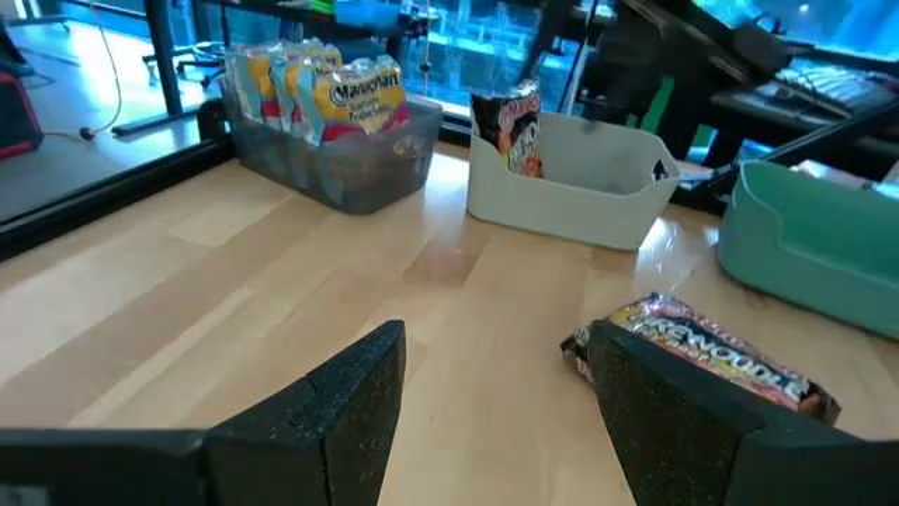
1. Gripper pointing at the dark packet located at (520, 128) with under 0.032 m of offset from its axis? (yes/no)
No
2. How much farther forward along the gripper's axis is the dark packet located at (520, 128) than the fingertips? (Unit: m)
Approximately 0.367 m
